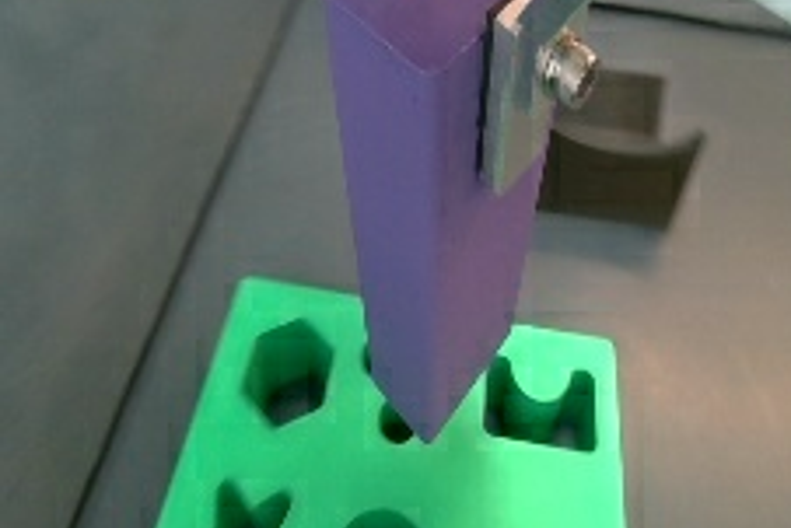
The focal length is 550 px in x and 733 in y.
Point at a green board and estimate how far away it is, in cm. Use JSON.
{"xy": [295, 480], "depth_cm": 27.8}
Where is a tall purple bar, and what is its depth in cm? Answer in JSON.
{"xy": [439, 257], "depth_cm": 15.0}
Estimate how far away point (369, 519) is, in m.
0.277
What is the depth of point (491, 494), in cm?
27.8
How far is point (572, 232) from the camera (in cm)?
43.1
